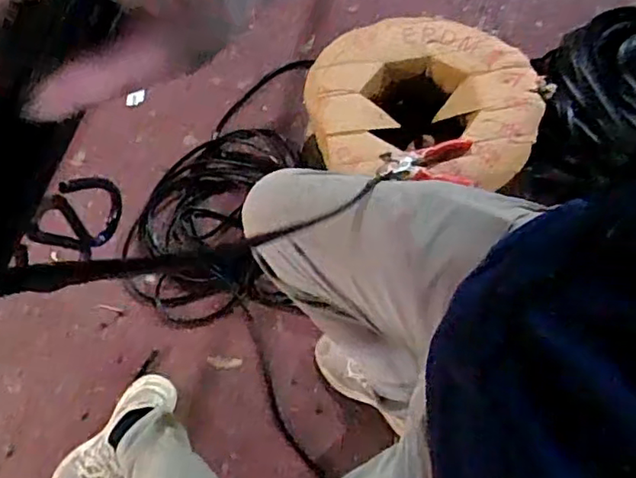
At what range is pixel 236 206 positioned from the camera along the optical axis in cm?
133.9

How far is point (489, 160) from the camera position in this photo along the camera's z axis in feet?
3.68

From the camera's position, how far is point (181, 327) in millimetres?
1180

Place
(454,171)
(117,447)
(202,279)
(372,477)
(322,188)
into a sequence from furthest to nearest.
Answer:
(202,279) > (454,171) > (117,447) > (322,188) > (372,477)

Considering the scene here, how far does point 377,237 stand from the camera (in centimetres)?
66.5

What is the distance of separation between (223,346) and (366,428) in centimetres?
31.8

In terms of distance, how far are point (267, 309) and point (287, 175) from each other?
1.650 ft

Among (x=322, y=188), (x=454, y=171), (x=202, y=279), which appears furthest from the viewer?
(x=202, y=279)

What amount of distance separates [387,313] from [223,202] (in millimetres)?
736

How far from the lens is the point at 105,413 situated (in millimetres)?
1133

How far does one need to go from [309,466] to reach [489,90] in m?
0.81

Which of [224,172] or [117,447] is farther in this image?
[224,172]

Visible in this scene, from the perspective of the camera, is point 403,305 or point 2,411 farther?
point 2,411

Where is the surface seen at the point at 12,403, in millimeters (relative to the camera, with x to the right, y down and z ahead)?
(-587, 316, 1151)

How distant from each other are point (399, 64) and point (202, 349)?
2.311ft

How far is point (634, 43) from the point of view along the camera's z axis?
127.7 cm

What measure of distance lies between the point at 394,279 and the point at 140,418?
56.8 centimetres

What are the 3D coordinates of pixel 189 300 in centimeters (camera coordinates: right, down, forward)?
(-26.1, 12.5, 121.8)

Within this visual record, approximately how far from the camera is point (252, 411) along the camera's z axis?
114.2 cm

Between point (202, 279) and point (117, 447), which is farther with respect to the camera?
point (202, 279)

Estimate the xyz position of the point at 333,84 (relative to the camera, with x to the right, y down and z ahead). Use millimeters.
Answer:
(33, -324, 1258)

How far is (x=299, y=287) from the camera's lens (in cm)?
79.1

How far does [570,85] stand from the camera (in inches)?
48.62
